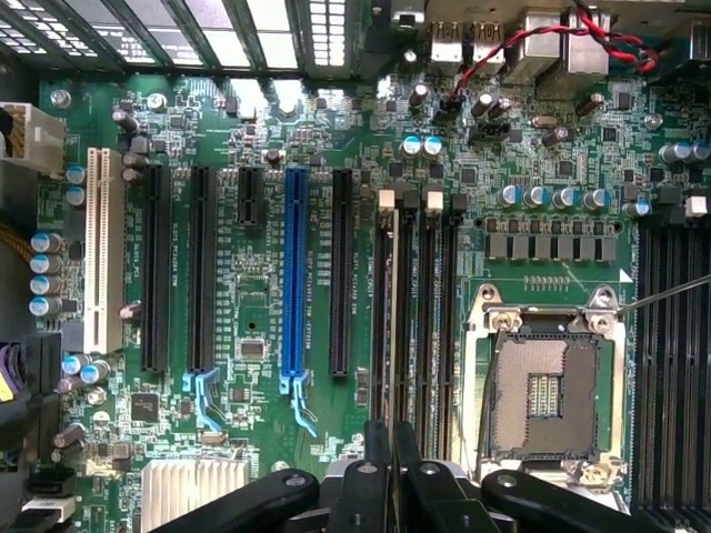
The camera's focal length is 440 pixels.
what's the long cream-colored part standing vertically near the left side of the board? It's a white PCI expansion slot.
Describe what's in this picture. A black gripper reaches in from the bottom over a green computer motherboard with expansion slots, memory slots, a CPU socket and a silver heatsink.
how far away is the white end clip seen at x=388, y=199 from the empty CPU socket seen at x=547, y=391 Around 4.6 inches
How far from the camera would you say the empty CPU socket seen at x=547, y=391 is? Around 8.0 inches
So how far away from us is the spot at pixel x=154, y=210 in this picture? Around 7.4 inches
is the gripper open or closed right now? Nearly closed, fingers close together
